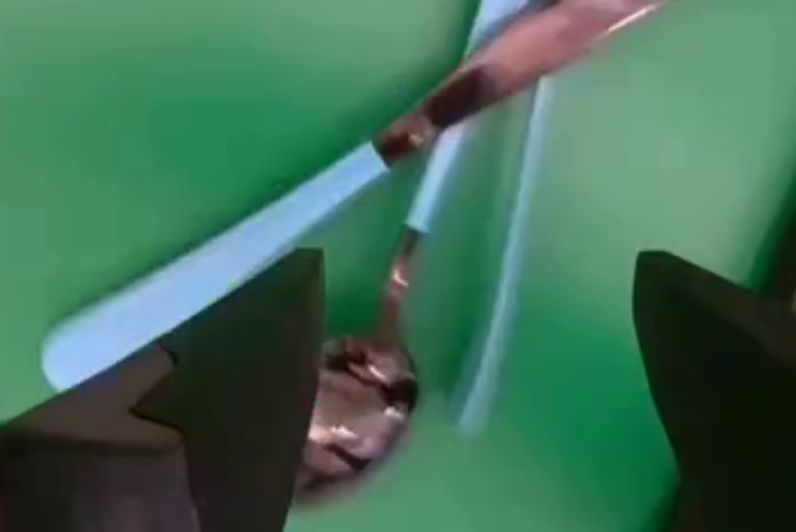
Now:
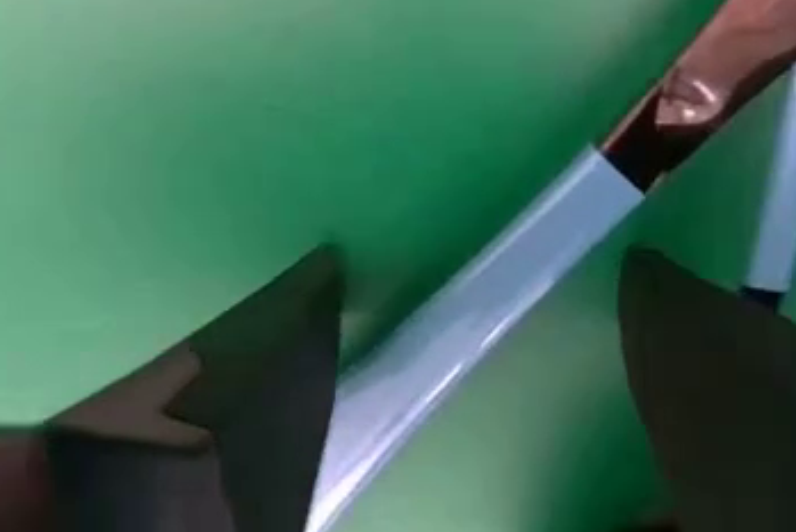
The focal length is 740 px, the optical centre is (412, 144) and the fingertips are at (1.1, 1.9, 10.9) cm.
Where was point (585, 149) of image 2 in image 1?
[359, 141]
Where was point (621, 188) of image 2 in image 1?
[375, 164]
